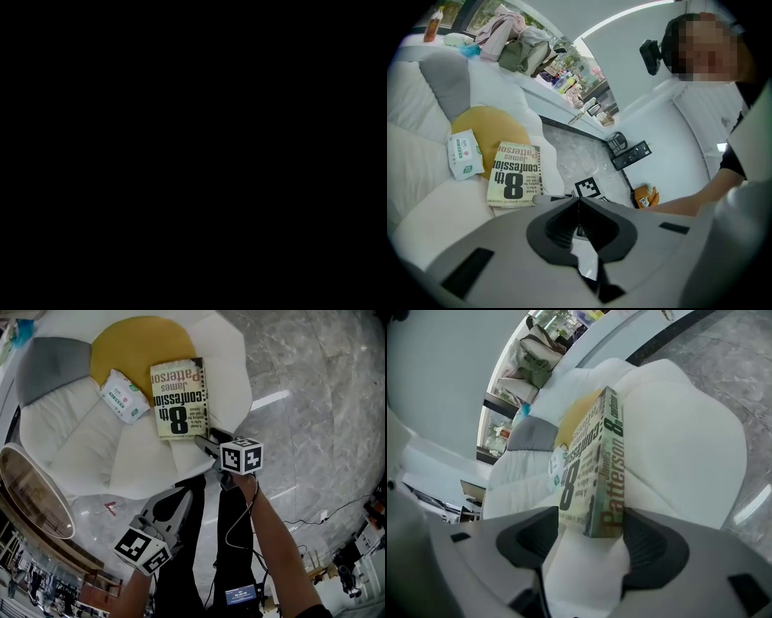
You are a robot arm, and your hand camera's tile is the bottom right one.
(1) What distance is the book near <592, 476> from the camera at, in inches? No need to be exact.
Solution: 5 inches
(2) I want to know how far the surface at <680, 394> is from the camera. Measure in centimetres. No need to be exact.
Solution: 10 centimetres
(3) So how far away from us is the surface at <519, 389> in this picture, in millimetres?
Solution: 548 millimetres
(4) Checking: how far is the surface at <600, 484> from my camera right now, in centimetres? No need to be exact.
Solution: 10 centimetres
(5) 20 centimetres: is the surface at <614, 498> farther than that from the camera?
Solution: no
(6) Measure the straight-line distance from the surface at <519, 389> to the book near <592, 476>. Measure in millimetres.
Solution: 745 millimetres
